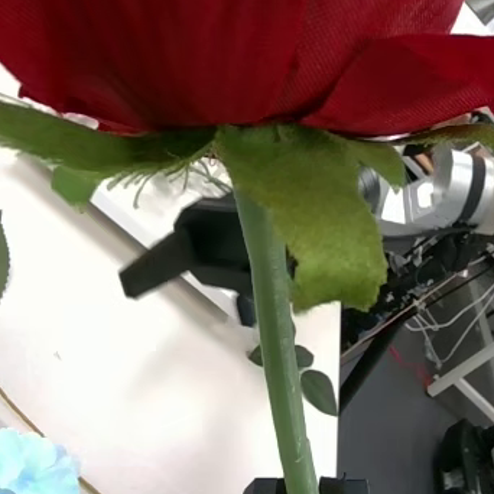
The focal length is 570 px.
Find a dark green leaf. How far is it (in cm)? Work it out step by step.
Position in the image: (314, 387)
Endpoints: (311, 370), (325, 413)
Size in pixels = √((325 − 311)² + (413 − 370)²) = 45 px
Physical size ≈ 5.8 cm
Distance = focal length × physical size / size in pixels = 570 × 5.8 / 45 = 73.5 cm
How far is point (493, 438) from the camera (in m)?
2.494
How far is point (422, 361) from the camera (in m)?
3.114
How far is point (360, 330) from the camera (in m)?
1.057
